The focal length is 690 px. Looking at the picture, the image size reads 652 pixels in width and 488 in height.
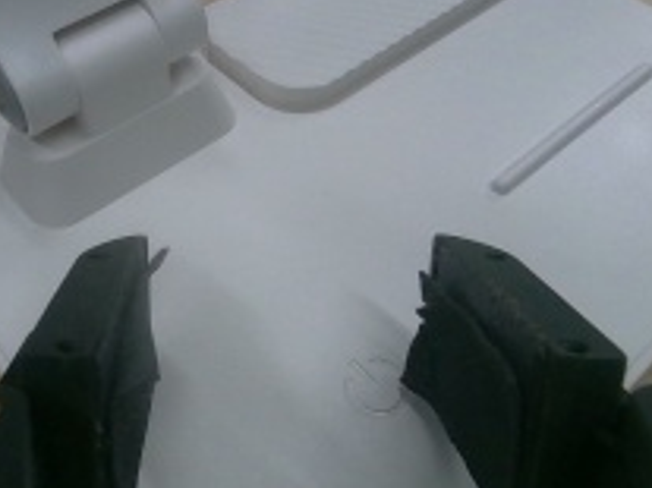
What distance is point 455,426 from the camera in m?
0.09

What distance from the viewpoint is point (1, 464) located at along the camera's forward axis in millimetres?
55

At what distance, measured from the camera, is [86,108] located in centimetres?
11.3

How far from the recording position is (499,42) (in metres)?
0.16

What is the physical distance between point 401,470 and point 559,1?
12.6 cm

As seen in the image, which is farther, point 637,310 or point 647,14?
point 647,14

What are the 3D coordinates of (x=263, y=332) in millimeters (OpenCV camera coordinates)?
(-11, 15, 114)

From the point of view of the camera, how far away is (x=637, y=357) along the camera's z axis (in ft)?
0.39

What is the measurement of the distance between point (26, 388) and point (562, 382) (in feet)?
0.17

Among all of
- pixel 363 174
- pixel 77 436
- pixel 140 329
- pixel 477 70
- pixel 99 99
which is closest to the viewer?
pixel 77 436

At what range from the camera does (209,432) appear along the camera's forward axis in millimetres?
103

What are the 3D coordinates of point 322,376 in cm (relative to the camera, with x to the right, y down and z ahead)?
(-0.1, 2.1, 11.1)

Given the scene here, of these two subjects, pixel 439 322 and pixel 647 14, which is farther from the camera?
pixel 647 14

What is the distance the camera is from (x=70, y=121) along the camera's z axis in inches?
4.63

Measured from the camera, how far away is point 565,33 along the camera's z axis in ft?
0.56

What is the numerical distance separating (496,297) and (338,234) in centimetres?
5.1

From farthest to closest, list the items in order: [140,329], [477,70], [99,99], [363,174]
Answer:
[477,70] → [363,174] → [99,99] → [140,329]

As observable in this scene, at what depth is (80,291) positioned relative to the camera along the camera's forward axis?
3.09 inches

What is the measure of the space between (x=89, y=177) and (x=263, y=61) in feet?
0.16

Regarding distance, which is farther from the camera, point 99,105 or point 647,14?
point 647,14

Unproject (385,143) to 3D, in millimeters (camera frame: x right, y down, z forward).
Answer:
(11, -20, 142)

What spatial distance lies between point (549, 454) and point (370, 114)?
9.1 centimetres

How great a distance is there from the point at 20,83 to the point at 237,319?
0.05m
